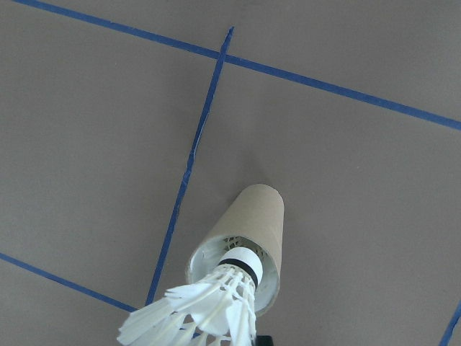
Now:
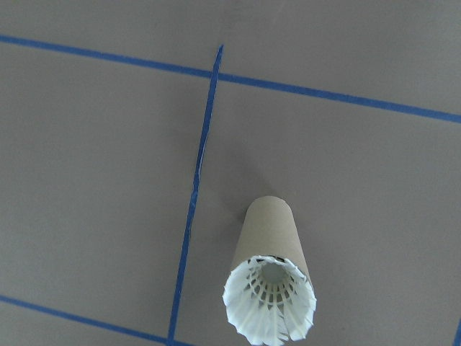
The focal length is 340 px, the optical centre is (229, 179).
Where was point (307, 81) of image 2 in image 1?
[316, 72]
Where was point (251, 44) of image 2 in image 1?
[263, 27]
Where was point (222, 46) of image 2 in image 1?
[232, 28]
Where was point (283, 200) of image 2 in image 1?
[276, 190]
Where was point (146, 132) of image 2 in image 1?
[147, 104]
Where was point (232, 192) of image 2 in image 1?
[225, 176]
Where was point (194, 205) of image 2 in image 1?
[185, 184]
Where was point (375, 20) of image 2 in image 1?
[394, 17]
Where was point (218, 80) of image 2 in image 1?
[224, 62]
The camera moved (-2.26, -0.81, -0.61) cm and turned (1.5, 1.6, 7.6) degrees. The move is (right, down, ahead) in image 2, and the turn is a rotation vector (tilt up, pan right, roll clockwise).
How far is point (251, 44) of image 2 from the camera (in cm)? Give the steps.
Match in image 1: (263, 27)
Lens distortion: small
Corrected for the turn = (263, 27) rotated by (-1.5, -1.6, -7.6) degrees = (234, 35)
Parallax in x = 234 - 251 = -17 px
Pixels from centre = 234 - 229 = 5 px
Depth = (focal length × move right - pixels from centre × move ahead) / parallax = (340 × (-2.26) - 5 × (-0.61)) / (-17) = (-768.4 - (-3.05)) / (-17) = -765.35 / (-17) = 45.0 cm
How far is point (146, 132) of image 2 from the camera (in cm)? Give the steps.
Match in image 1: (147, 104)
Lens distortion: small
Corrected for the turn = (147, 104) rotated by (-1.5, -1.6, -7.6) degrees = (129, 125)
Parallax in x = 129 - 146 = -17 px
Pixels from centre = 129 - 229 = -100 px
Depth = (focal length × move right - pixels from centre × move ahead) / parallax = (340 × (-2.26) - (-100) × (-0.61)) / (-17) = (-768.4 - 61) / (-17) = -829.4 / (-17) = 48.8 cm
